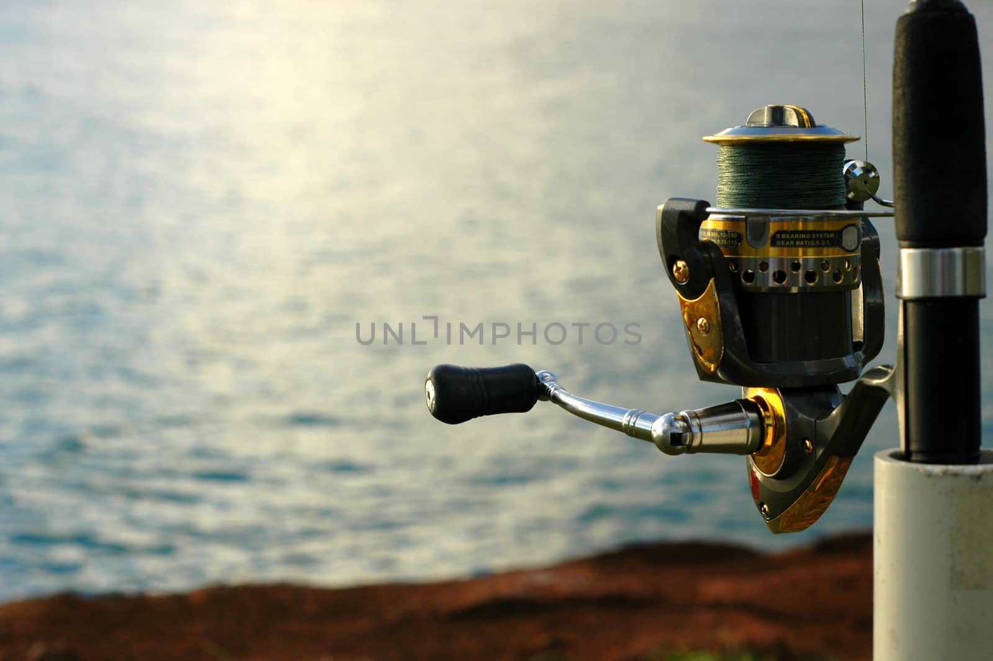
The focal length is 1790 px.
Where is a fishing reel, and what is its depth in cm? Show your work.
Location: (754, 320)
Edges: (655, 443), (870, 165)
Apparent size = √((870 - 655)² + (443 - 165)²) = 351 px
Actual size ≈ 12.0 cm
Depth = focal length · actual size / apparent size = 1790 · 12.0 / 351 = 61.2 cm
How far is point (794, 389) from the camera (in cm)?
61.5
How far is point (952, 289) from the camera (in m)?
0.517
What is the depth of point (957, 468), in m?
0.507
